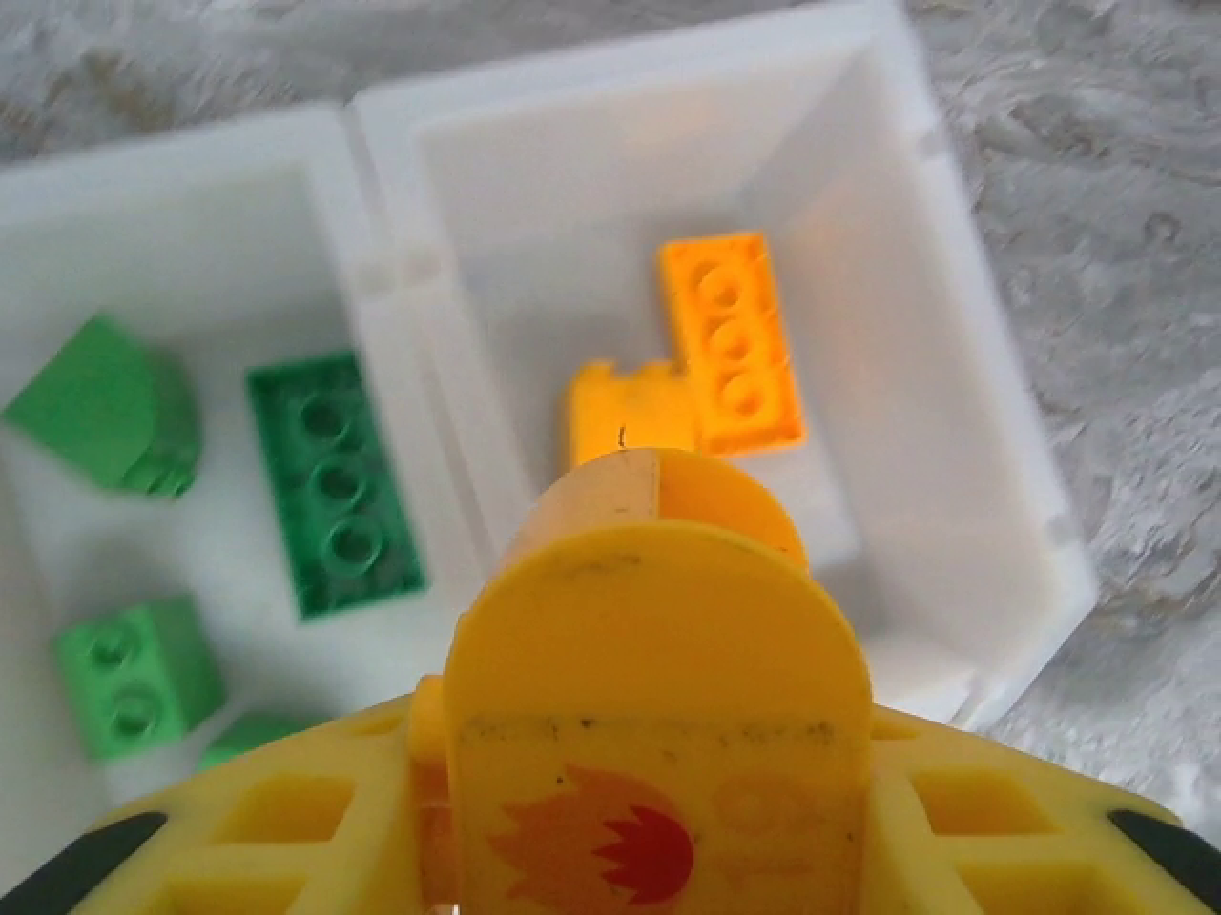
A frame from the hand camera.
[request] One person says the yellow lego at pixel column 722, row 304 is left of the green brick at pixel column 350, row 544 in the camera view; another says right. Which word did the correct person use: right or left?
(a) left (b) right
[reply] b
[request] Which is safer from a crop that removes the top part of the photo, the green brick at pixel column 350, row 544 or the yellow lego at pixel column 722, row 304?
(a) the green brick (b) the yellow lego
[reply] a
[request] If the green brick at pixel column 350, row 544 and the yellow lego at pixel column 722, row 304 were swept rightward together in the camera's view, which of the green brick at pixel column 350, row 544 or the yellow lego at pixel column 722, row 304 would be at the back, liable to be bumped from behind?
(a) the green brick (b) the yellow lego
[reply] a
